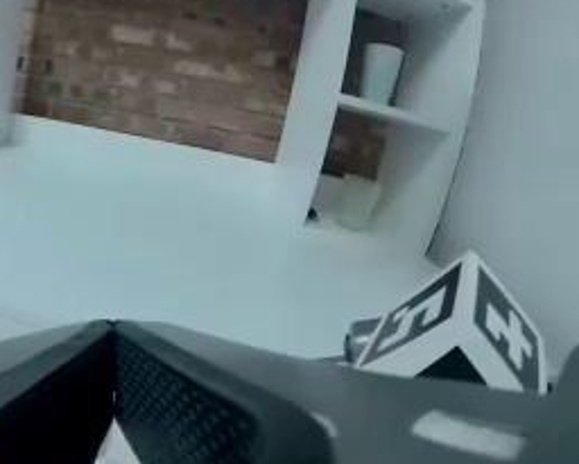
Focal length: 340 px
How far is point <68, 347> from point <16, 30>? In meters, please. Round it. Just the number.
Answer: 0.90
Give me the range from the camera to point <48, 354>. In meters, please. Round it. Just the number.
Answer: 0.07
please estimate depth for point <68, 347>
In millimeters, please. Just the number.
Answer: 82
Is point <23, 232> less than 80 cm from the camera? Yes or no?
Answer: Yes.
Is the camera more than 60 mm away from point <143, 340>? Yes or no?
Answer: Yes.
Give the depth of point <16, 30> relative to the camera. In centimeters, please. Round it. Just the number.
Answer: 55
